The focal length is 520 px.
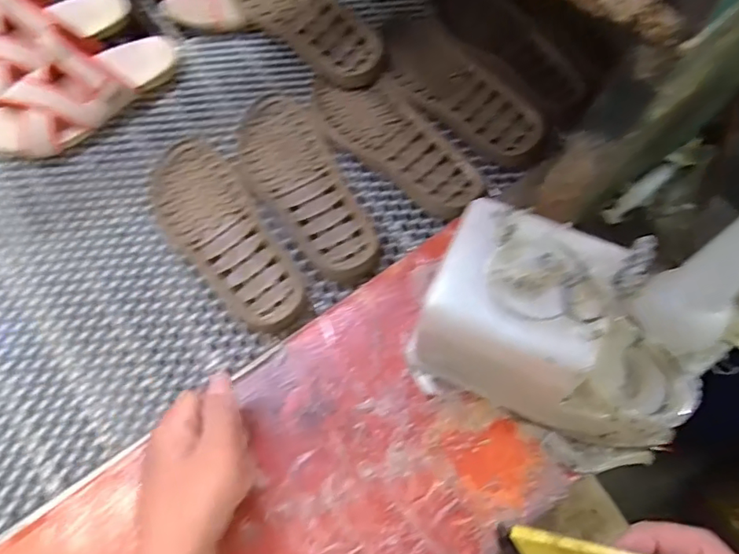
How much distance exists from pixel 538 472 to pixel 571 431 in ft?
0.139

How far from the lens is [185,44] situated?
26.14 inches

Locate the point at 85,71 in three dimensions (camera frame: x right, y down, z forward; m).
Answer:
(-0.309, -0.222, 0.561)

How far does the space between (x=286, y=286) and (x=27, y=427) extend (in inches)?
10.55

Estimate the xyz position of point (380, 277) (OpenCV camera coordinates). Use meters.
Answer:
(0.009, 0.000, 0.486)

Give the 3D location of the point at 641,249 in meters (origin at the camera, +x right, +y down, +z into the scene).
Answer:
(0.170, -0.017, 0.337)

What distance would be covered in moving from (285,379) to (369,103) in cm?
35.5

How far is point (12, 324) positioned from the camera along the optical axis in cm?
50.4

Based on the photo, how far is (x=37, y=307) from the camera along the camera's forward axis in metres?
0.513

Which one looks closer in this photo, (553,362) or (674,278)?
(553,362)

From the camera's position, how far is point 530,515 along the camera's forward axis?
408 mm

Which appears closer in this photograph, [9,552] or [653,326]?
[9,552]

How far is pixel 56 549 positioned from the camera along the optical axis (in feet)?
1.276

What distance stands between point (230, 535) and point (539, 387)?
26.0cm

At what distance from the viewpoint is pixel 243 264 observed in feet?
1.726

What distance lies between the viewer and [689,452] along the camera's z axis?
1.031 metres

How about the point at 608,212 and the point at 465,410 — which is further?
the point at 608,212

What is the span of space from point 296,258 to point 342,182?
102mm

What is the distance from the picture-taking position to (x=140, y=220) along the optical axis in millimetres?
554

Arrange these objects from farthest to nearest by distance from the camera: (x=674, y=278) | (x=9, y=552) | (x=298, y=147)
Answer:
(x=298, y=147) > (x=674, y=278) > (x=9, y=552)

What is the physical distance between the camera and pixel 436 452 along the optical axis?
1.384 feet

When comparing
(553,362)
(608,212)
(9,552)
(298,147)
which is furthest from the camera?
(298,147)
